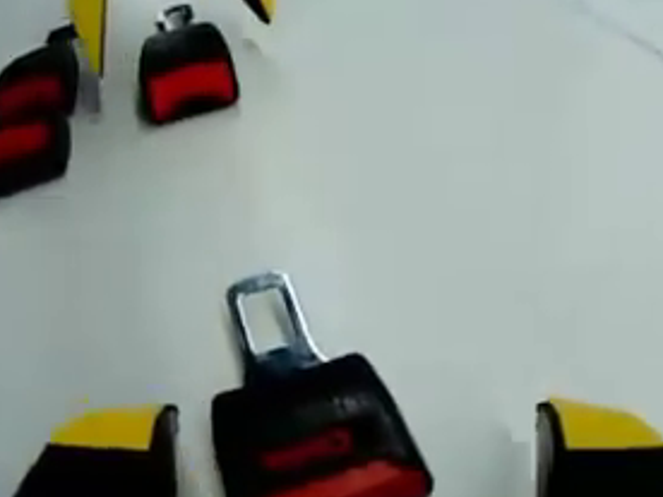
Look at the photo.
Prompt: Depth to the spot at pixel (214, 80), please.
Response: 23.6 centimeters

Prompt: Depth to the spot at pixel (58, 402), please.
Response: 15.0 centimeters

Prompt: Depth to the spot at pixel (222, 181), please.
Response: 21.7 centimeters

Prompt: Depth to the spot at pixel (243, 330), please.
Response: 16.2 centimeters

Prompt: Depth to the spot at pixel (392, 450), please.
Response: 11.5 centimeters

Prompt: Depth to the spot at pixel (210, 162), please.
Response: 22.6 centimeters

